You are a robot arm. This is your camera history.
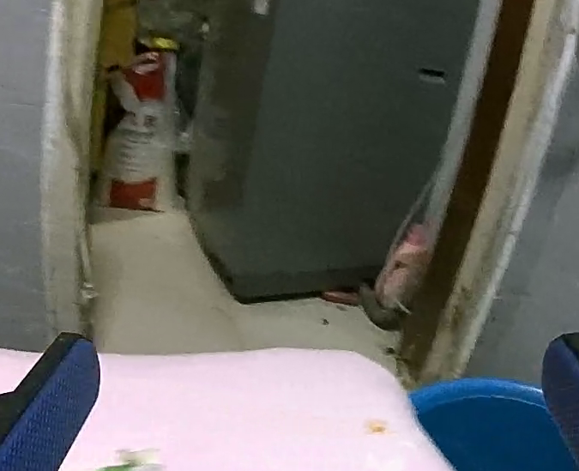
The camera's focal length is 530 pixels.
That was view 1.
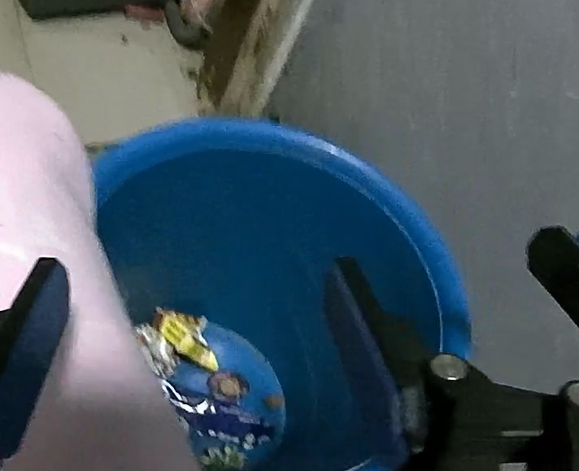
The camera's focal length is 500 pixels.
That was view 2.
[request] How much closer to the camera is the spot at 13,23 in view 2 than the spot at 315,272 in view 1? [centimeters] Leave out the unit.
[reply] 40
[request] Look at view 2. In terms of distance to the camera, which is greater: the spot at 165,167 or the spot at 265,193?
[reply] spot at 265,193
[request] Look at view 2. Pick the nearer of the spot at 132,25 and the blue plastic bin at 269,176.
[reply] blue plastic bin at 269,176
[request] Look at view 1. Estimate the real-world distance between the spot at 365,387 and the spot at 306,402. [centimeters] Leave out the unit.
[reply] 5
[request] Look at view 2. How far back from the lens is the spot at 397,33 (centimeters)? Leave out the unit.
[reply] 73
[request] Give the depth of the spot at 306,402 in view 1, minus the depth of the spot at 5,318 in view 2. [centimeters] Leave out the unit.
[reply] 23
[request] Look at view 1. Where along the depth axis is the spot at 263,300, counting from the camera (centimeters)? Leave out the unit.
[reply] 130
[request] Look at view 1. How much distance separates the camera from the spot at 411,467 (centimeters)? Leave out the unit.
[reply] 27
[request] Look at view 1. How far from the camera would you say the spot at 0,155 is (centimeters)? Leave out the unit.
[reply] 57
